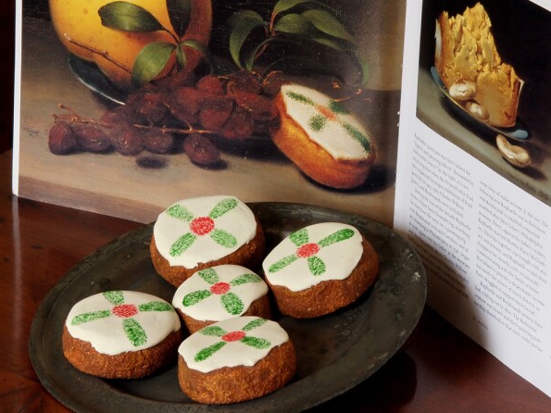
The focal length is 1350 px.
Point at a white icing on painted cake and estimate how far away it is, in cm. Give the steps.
Pixel: (122, 321)
Edge pixels: (65, 322), (180, 320)
Size in the image = √((180 − 65)² + (322 − 320)²) = 115 px
Actual size ≈ 5.8 cm
Depth = focal length × actual size / size in the image = 1350 × 5.8 / 115 = 68.1 cm
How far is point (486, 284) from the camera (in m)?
0.71
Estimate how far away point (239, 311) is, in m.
0.69
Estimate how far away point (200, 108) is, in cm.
80.5
